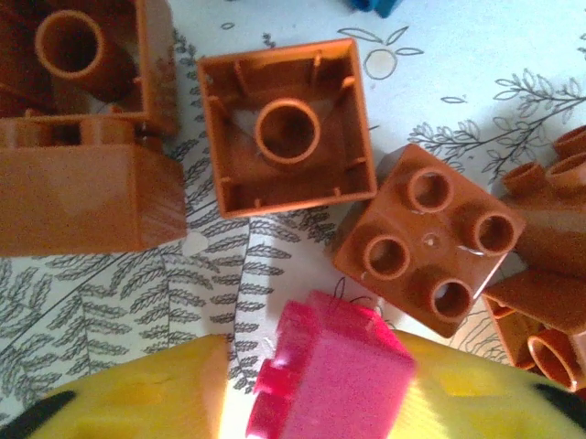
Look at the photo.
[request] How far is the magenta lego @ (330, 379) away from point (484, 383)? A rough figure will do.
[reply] 3 cm
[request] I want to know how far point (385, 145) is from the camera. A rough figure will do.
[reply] 9 cm
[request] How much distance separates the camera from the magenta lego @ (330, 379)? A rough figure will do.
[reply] 6 cm
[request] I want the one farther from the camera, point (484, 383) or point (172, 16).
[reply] Point (172, 16)
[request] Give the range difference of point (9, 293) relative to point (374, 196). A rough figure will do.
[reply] 2 cm
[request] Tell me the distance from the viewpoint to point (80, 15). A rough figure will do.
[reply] 7 cm
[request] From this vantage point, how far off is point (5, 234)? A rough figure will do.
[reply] 6 cm
